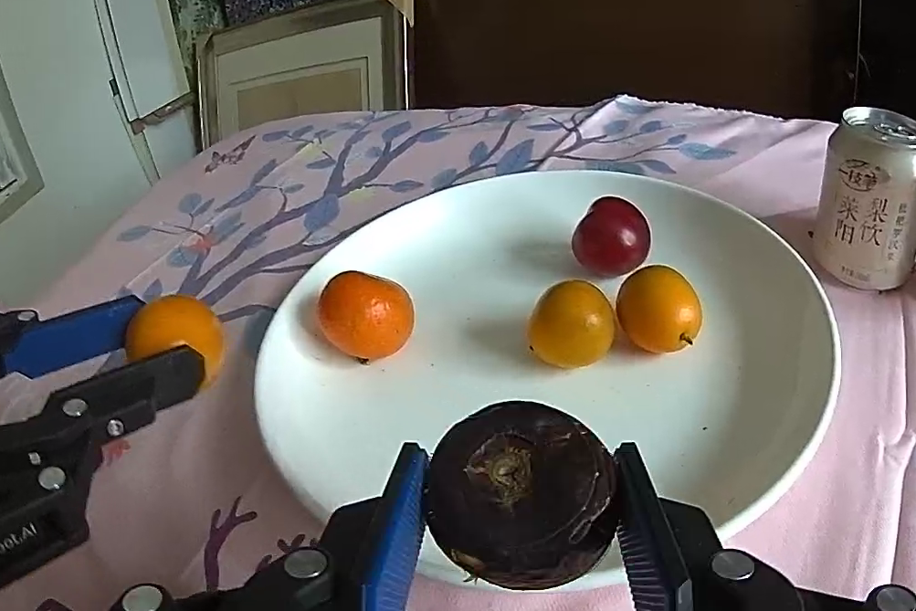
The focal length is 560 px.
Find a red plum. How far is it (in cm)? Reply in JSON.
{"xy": [609, 236], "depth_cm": 27.3}
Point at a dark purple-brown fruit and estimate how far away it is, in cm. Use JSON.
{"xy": [521, 496], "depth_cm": 10.4}
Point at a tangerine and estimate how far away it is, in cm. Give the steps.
Position in the image: (364, 316)
Opposite edges: (317, 301), (412, 333)
Apparent span = √((412 - 317)² + (333 - 301)²) = 100 px
True span ≈ 4.7 cm
Distance from the camera = focal length · true span / apparent span = 560 · 4.7 / 100 = 26.3 cm
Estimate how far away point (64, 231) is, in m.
0.992
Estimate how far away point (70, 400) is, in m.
0.111
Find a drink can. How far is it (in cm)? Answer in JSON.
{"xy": [874, 201], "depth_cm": 23.9}
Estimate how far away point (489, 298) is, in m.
0.292
